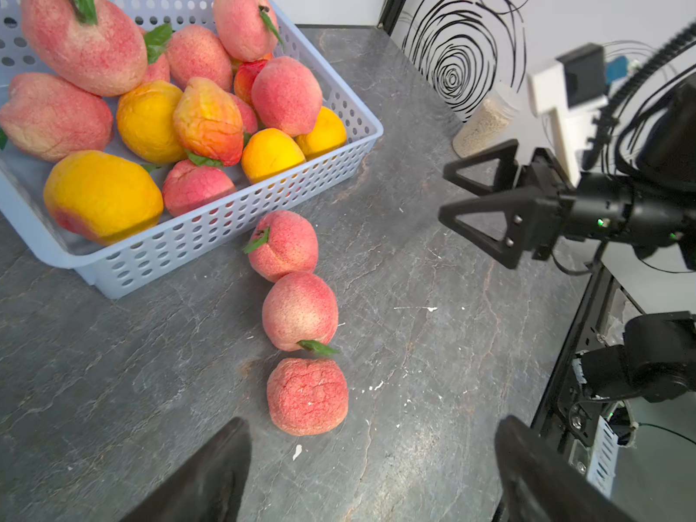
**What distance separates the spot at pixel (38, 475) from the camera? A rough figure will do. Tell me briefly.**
Around 21 centimetres.

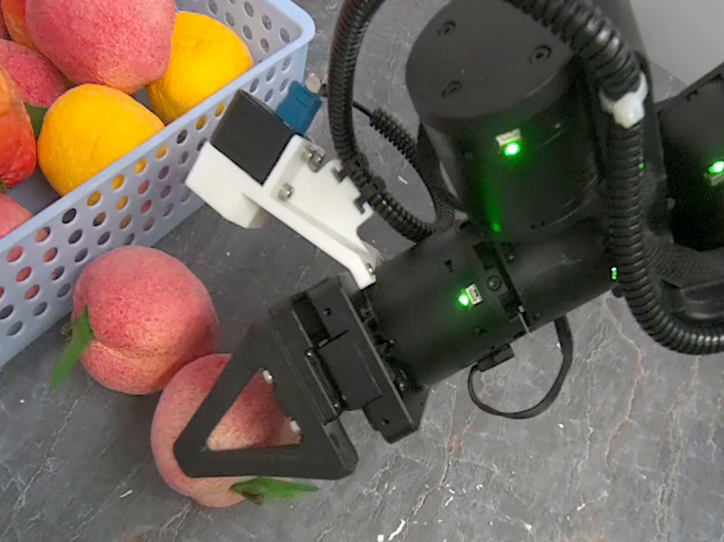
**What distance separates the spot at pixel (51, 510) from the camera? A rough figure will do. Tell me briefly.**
Around 29 centimetres.

